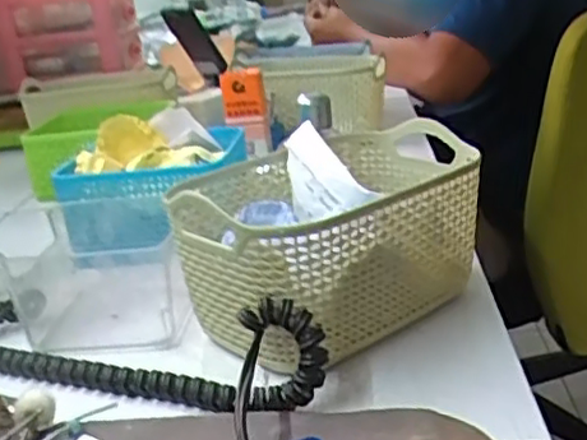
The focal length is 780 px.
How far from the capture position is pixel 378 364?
1.267 feet

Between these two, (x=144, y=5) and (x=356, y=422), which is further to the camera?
(x=144, y=5)

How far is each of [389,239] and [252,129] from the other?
1.236 feet

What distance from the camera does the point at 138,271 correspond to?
1.613 feet

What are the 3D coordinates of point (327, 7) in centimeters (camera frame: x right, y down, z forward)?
(5.6, -34.9, 127.2)

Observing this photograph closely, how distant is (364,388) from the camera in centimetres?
36.9

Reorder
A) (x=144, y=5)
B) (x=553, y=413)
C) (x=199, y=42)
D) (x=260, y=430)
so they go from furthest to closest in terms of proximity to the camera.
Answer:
1. (x=144, y=5)
2. (x=553, y=413)
3. (x=199, y=42)
4. (x=260, y=430)

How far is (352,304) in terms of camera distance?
37.9 cm

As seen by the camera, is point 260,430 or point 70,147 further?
point 70,147

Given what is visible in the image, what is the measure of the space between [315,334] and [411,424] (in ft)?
0.187

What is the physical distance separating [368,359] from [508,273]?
3.127 ft

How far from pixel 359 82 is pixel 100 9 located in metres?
0.466

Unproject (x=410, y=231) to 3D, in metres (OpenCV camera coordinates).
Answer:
(0.059, 0.006, 0.388)

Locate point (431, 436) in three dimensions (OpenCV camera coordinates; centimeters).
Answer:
(5.8, 9.1, 32.3)

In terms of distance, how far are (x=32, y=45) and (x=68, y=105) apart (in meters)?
0.317

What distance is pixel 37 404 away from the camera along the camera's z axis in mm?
357

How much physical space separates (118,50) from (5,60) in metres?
0.151

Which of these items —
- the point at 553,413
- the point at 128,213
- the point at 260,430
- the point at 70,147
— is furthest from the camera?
the point at 553,413

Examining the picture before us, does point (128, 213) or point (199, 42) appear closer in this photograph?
point (128, 213)

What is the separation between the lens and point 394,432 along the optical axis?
32.9cm

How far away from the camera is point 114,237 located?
0.501 metres

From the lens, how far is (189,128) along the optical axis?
632 mm

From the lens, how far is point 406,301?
405 millimetres
